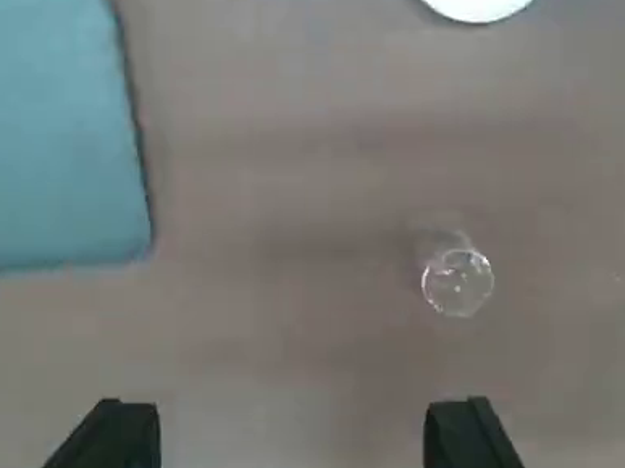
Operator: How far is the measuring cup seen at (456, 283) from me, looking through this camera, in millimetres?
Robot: The measuring cup seen at (456, 283) sits about 586 mm away.
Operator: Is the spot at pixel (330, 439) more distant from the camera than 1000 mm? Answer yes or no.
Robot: No.
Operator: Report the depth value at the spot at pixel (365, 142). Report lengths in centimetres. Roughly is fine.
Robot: Close to 55 cm.
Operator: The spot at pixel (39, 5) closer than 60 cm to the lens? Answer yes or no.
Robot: Yes.
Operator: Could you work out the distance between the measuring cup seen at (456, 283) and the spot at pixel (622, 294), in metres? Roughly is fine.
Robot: The distance is about 0.16 m.
